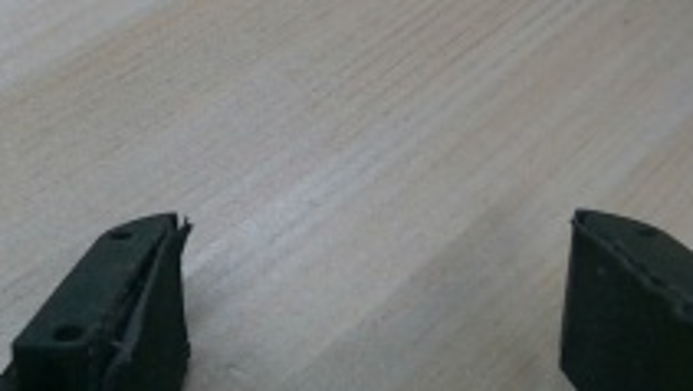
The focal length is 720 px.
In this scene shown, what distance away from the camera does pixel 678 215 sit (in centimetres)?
13.0

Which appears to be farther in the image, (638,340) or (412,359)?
(412,359)

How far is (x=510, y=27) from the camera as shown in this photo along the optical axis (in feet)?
0.473

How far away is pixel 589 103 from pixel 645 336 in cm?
7.1

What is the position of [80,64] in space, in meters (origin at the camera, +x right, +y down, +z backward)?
(-0.048, -0.024, -0.127)

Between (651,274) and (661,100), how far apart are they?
7.4 centimetres

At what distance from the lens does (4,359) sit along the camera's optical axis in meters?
0.104

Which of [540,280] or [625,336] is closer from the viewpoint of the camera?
[625,336]

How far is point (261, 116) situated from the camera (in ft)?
0.419

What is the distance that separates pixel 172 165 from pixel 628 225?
0.073m

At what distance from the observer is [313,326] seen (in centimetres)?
11.3

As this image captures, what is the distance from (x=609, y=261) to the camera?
0.084m

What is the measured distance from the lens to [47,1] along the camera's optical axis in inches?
5.20

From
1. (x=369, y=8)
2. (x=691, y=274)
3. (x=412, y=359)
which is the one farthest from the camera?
(x=369, y=8)

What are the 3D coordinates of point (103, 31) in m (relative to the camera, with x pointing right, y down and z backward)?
(-0.045, -0.030, -0.131)

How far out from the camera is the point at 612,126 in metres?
0.137

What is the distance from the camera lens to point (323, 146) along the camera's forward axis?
12.7cm

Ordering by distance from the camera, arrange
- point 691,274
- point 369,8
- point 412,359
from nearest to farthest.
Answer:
point 691,274 → point 412,359 → point 369,8

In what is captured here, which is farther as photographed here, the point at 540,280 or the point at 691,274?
the point at 540,280

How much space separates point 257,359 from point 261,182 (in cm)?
3.1

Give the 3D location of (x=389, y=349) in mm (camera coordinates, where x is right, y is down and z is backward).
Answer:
(7, 24, -113)

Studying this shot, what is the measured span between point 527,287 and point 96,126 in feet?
0.257
